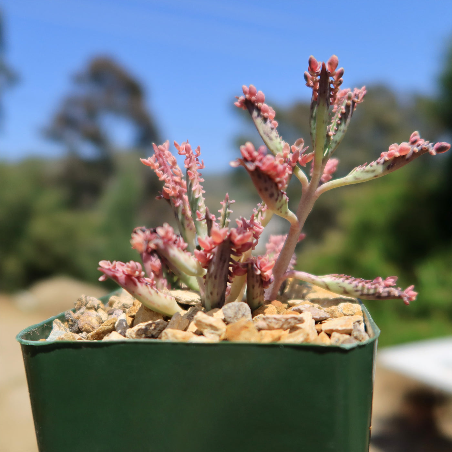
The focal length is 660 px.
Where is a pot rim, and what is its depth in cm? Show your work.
Pixel: (35, 342)
Opposite edges: (15, 337), (379, 334)
Size in pixels = sqrt((379 - 15)**2 + (337 - 334)**2) = 364 px
True size ~ 6.5 cm
Depth = focal length * true size / size in pixels = 660 * 6.5 / 364 = 11.8 cm
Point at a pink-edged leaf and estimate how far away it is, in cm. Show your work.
Pixel: (358, 286)
Opposite edges: (284, 274), (416, 294)
Size in pixels = sqrt((416 - 284)**2 + (294 - 274)**2) = 134 px
True size ~ 2.7 cm
Depth = focal length * true size / size in pixels = 660 * 2.7 / 134 = 13.3 cm
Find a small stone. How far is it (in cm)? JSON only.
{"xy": [279, 322], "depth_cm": 12.1}
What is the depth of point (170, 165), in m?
0.140
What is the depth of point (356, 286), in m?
0.133
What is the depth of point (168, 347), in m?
0.113
